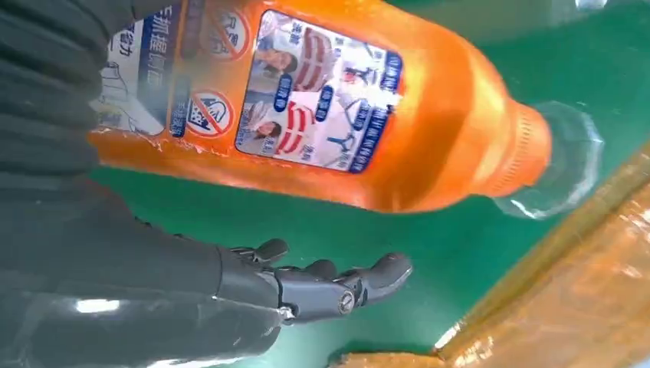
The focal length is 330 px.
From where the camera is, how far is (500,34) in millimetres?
165

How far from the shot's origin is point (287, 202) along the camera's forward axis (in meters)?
0.204

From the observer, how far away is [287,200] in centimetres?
20.3

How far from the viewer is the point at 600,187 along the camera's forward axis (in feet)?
0.762

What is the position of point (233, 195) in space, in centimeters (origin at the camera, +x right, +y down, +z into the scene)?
(-5.4, 0.6, 19.6)

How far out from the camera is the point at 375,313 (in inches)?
11.50

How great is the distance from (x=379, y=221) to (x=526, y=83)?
0.386 ft

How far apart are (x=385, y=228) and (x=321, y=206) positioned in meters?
0.051

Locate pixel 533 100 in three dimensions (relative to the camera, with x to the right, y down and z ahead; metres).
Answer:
(0.118, -0.049, 0.185)

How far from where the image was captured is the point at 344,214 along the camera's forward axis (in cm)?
21.6

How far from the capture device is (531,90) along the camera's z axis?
0.183 m

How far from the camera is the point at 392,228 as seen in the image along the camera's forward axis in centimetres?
22.9
